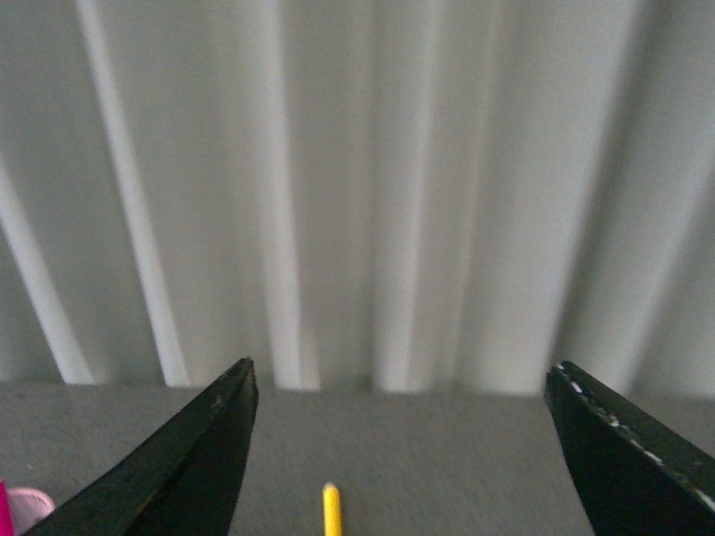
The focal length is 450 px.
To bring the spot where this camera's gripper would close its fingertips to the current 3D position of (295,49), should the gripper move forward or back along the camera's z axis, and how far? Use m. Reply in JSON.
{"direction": "forward", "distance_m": 0.324}

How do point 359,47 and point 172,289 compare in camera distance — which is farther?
point 172,289

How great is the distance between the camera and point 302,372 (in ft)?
2.034

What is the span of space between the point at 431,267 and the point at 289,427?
27.7 centimetres

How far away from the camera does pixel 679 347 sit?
0.552m

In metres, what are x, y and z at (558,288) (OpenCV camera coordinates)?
(0.243, 0.019, 0.539)

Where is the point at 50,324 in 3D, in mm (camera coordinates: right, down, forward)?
(-389, 65, 559)

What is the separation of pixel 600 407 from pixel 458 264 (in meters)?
0.459

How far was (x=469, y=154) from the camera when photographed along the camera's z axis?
1.547ft

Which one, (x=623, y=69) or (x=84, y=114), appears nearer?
(x=623, y=69)

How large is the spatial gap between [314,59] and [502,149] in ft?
0.698

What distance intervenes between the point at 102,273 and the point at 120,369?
161mm

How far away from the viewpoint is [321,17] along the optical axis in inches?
16.36

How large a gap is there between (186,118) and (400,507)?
47.4 centimetres

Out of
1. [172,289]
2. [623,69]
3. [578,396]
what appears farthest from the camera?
[172,289]

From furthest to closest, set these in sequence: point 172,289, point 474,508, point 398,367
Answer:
point 398,367
point 172,289
point 474,508

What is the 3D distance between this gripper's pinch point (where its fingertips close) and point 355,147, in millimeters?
405

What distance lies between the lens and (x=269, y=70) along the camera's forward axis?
429 millimetres

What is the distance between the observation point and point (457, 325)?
0.576m

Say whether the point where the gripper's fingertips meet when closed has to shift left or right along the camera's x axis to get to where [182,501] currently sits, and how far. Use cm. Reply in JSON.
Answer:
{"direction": "left", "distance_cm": 3.6}

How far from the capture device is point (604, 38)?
1.366ft

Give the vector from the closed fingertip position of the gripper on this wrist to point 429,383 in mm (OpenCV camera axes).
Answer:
(92, 131, 520)

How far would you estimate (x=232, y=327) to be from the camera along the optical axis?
1.973 feet

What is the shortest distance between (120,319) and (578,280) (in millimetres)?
602

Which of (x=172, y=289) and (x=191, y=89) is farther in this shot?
(x=172, y=289)

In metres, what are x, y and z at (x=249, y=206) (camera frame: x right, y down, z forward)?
(-0.129, -0.080, 0.530)

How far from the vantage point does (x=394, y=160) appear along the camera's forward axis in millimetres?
482
